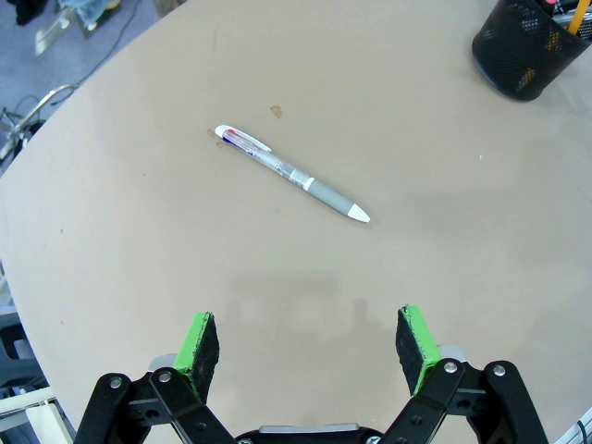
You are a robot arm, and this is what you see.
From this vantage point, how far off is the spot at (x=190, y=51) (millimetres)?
282 millimetres
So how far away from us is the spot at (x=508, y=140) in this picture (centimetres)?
23.3 centimetres
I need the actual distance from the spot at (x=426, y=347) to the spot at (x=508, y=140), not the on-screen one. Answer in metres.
0.213 metres
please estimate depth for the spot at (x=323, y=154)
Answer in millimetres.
253 millimetres
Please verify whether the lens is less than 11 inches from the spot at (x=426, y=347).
Yep
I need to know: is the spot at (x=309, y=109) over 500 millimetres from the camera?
Nope
